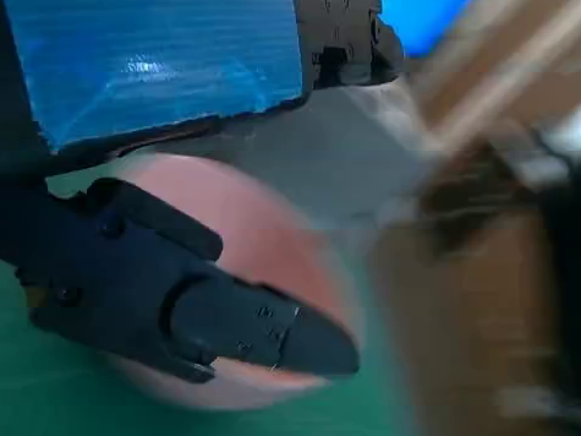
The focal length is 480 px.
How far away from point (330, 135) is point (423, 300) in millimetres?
1656

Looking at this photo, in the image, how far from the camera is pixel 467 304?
2.31 metres

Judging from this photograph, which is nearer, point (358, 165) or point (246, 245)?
point (246, 245)

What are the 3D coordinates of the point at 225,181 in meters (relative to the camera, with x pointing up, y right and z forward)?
(0.031, -0.055, 0.410)

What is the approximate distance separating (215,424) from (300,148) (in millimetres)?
866

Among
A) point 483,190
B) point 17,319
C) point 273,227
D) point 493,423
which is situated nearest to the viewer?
point 17,319

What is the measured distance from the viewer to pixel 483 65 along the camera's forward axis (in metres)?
3.53

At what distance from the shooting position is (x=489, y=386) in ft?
6.42

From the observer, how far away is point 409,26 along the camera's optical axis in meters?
1.31

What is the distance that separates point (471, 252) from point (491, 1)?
255.7 centimetres

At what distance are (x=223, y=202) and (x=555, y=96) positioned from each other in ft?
9.55

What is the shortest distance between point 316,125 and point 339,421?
77.5 cm

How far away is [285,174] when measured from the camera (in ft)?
3.98

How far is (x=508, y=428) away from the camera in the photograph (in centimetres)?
179.6

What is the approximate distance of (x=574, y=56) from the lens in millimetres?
2777

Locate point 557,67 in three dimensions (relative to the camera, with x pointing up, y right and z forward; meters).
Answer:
(0.929, 1.654, 2.844)

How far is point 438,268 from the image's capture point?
8.578ft

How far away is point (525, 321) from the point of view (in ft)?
6.65

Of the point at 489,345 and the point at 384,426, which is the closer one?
the point at 384,426

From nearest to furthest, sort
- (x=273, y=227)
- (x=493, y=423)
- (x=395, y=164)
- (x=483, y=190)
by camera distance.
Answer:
(x=273, y=227) → (x=395, y=164) → (x=493, y=423) → (x=483, y=190)

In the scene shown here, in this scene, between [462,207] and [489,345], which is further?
[462,207]

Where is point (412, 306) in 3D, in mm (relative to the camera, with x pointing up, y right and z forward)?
(-466, 648, 2535)

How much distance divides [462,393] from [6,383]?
2.05 meters
